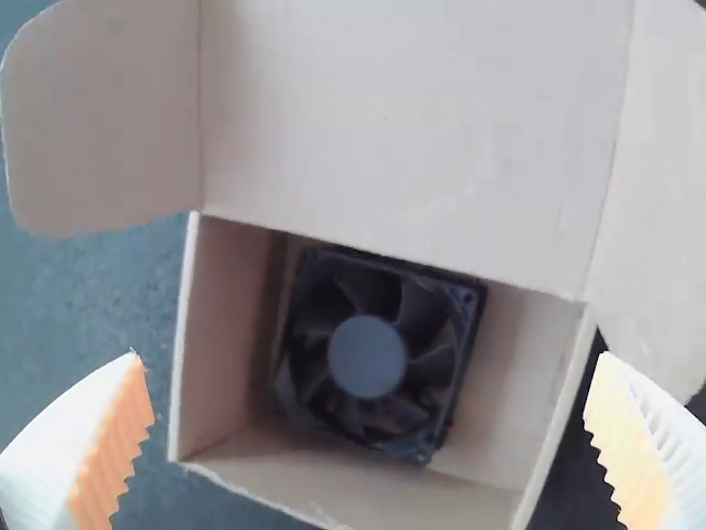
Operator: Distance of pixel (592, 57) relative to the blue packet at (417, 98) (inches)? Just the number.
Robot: No blue packet visible
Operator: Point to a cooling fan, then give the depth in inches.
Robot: (370, 359), 11.8 in
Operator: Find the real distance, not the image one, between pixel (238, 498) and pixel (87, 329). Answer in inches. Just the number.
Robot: 6.6
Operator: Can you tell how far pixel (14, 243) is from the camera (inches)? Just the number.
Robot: 17.3
